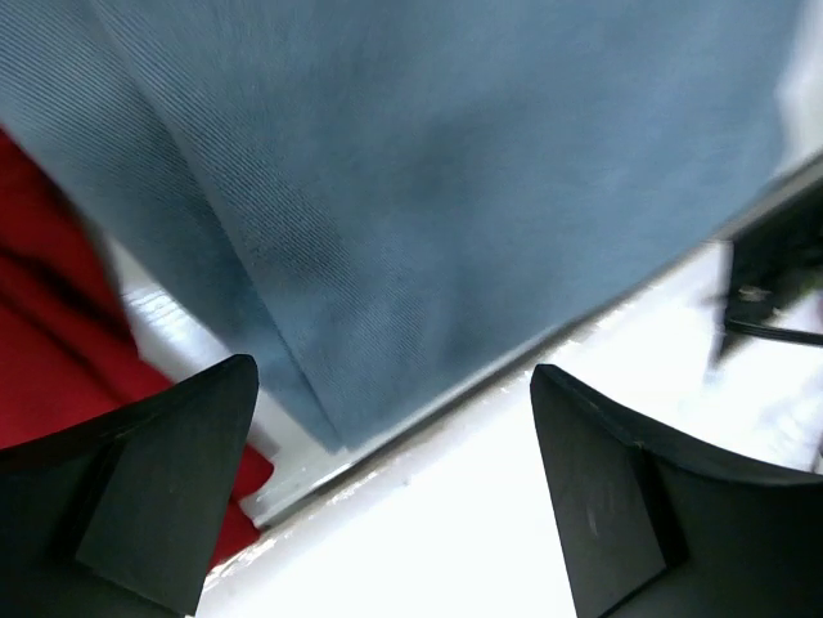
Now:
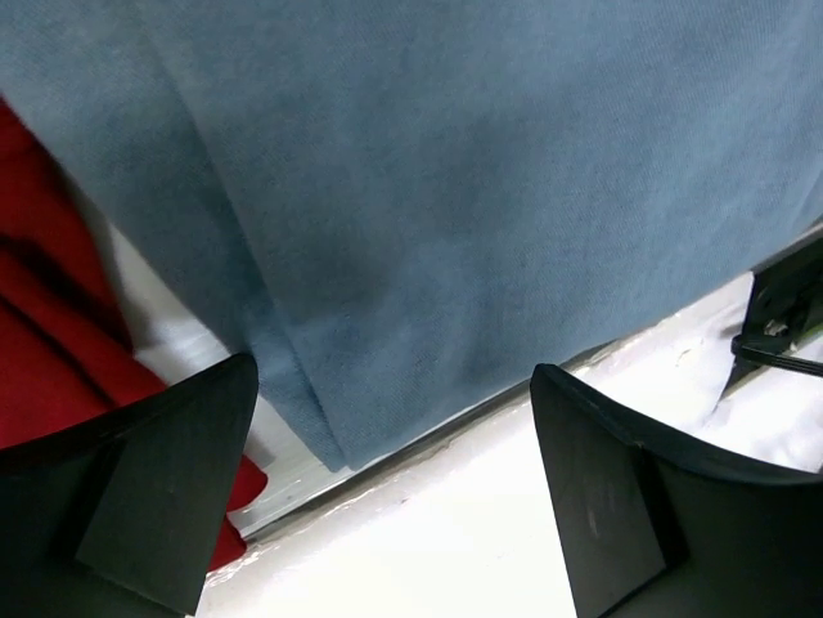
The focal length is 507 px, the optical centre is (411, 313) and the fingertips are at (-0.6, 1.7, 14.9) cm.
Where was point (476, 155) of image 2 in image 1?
[433, 150]
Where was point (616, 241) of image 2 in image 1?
[578, 218]
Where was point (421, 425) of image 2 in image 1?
[410, 406]
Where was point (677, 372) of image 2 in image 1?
[662, 342]
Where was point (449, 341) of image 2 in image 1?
[429, 324]
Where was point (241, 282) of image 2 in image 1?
[230, 281]
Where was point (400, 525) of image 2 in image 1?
[403, 509]
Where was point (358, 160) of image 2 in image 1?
[325, 163]
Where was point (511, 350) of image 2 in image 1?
[490, 329]
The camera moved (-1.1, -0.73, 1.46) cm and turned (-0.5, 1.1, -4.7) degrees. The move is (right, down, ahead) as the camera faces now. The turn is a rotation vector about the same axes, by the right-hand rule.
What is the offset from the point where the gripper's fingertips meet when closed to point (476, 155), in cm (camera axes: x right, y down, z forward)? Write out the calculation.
Match in image 1: (433, 150)
Lens distortion: small
Without the rotation = (433, 150) rotated by (0.5, -1.1, 4.7) degrees = (437, 147)
Disparity in x = 437 − 476 = -39 px
Pixels from centre = 437 − 411 = 26 px
Depth = (focal length × move right − pixels from centre × move ahead) ÷ disparity = (507 × (-1.1) − 26 × 1.46) ÷ (-39) = (-557.7 − 37.96) ÷ (-39) = -595.66 ÷ (-39) = 15.3 cm
Right of the camera = (x − centre x) × depth ÷ focal length = (476 − 411) × 15.3 ÷ 507 = 2.0 cm
Down from the camera = (y − centre y) × depth ÷ focal length = (155 − 313) × 15.3 ÷ 507 = -4.8 cm
Offset = (right, down, depth) − fingertips = (2.0, -4.8, 15.3) − (-0.6, 1.7, 14.9) = (2.6, -6.5, 0.4) cm
Between the fingers? no
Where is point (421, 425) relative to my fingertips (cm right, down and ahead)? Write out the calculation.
Match in image 1: (410, 406)
Lens distortion: small
Without the rotation = (410, 406) rotated by (0.5, -1.1, 4.7) degrees = (393, 401)
Disparity in x = 393 − 421 = -28 px
Pixels from centre = 393 − 411 = -18 px
Depth = (focal length × move right − pixels from centre × move ahead) ÷ disparity = (507 × (-1.1) − (-18) × 1.46) ÷ (-28) = (-557.7 − (-26.28)) ÷ (-28) = -531.42 ÷ (-28) = 19.0 cm
Right of the camera = (x − centre x) × depth ÷ focal length = (421 − 411) × 19.0 ÷ 507 = 0.4 cm
Down from the camera = (y − centre y) × depth ÷ focal length = (425 − 313) × 19.0 ÷ 507 = 4.2 cm
Offset = (right, down, depth) − fingertips = (0.4, 4.2, 19.0) − (-0.6, 1.7, 14.9) = (1.0, 2.5, 4.1) cm
Between the fingers? no
